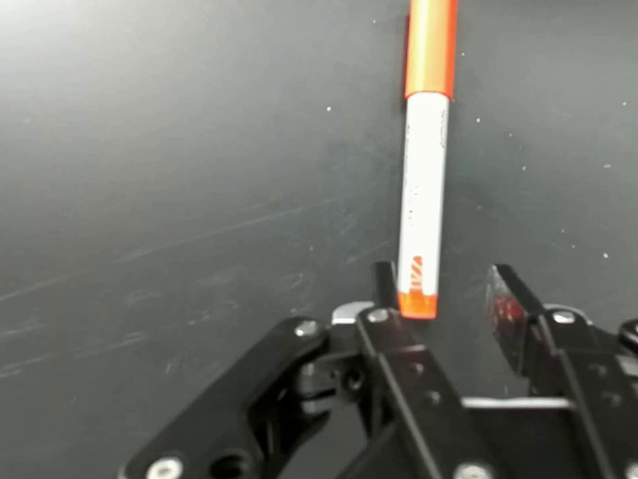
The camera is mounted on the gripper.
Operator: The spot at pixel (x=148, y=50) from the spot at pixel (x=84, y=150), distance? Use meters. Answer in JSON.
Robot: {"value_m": 0.050}
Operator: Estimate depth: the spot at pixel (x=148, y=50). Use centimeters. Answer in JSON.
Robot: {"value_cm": 21.2}
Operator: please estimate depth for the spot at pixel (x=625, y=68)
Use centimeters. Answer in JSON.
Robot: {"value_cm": 20.6}
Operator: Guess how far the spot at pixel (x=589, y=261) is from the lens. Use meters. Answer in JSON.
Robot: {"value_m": 0.205}
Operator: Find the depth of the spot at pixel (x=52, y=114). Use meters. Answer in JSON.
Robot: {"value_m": 0.213}
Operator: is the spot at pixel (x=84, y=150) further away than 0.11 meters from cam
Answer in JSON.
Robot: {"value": true}
